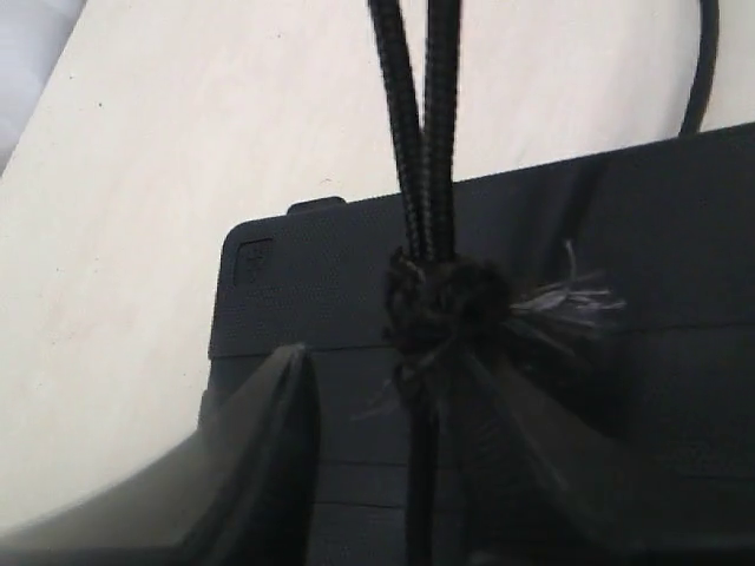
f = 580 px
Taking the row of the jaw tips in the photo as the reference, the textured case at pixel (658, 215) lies above it.
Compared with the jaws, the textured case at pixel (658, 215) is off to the right.
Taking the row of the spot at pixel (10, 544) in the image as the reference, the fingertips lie above it.
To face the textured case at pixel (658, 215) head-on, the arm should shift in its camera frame up.
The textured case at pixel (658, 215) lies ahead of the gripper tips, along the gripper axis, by 5.9 centimetres.
